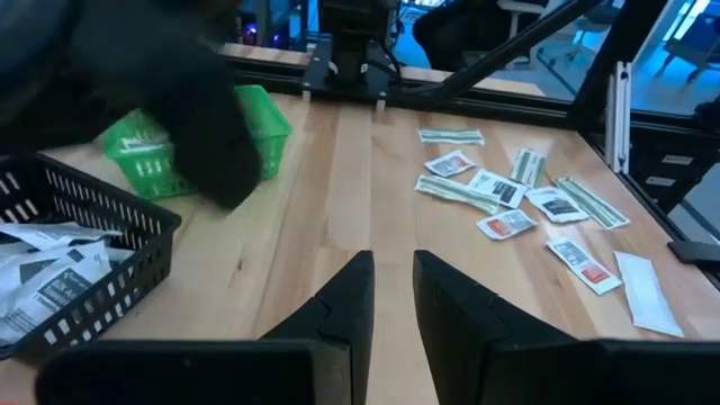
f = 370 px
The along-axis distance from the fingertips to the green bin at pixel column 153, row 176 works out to 0.206 m.
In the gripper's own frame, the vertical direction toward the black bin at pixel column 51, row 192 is down.
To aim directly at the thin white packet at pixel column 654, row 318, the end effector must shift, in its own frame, down.
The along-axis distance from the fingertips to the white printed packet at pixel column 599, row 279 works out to 0.186 m.
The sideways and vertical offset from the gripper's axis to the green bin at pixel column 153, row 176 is 0.191 m to the left and 0.027 m down.
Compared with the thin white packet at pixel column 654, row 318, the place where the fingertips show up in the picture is higher.
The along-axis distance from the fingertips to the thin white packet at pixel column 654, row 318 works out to 0.150 m.
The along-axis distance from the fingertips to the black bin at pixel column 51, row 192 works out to 0.179 m.
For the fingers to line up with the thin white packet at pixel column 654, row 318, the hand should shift 0.228 m to the right.
